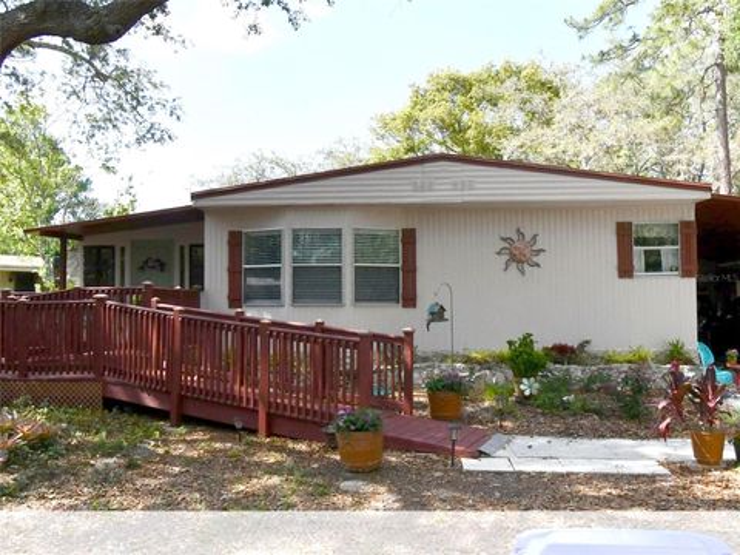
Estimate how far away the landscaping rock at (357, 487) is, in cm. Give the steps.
Endpoints: (339, 486), (371, 487)
Actual span: about 26.4 cm
Apparent span = sqrt((371 - 339)^2 + (487 - 486)^2) = 32 px
Focal length: about 700 px
Depth = focal length * actual span / apparent span = 700 * 26.4 / 32 = 577.5 cm
